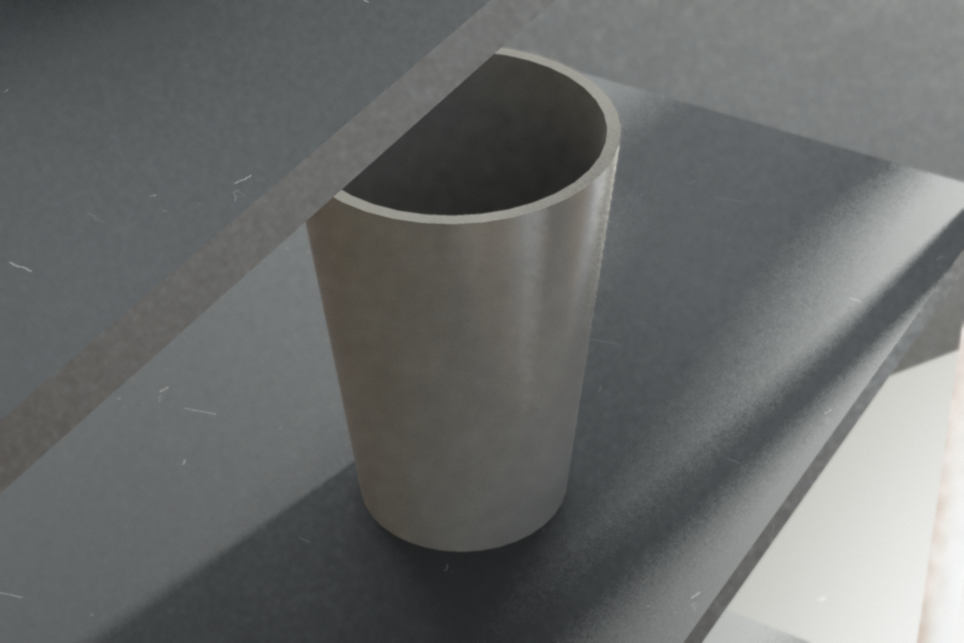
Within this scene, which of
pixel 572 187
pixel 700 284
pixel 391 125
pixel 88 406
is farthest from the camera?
pixel 700 284

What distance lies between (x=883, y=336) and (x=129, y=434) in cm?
19.9

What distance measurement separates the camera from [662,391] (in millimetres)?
579

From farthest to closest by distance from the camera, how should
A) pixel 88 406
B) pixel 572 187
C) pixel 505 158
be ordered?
pixel 505 158, pixel 572 187, pixel 88 406

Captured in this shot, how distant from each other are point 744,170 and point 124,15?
358 mm

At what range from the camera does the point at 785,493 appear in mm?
547

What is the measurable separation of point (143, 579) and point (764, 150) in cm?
24.3

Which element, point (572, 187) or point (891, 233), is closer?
point (572, 187)

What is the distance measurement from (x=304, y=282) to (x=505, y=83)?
0.400ft

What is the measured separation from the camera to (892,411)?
1223 millimetres

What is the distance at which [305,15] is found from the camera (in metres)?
0.33

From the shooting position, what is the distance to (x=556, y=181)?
52.2cm

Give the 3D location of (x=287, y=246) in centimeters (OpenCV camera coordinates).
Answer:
(-5.5, -2.1, 63.2)

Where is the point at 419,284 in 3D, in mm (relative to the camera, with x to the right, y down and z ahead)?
(-13, -8, 474)

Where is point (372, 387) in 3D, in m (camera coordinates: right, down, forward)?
(-0.025, 0.015, 0.504)

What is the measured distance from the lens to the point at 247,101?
1.005 ft

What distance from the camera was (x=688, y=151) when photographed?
0.67m

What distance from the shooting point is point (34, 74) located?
313 millimetres

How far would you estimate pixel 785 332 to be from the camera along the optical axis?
1.961ft

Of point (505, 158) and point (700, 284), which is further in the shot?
point (700, 284)

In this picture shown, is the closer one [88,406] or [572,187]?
[88,406]

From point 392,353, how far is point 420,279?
2.5 centimetres

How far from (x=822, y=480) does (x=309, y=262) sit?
0.61 m
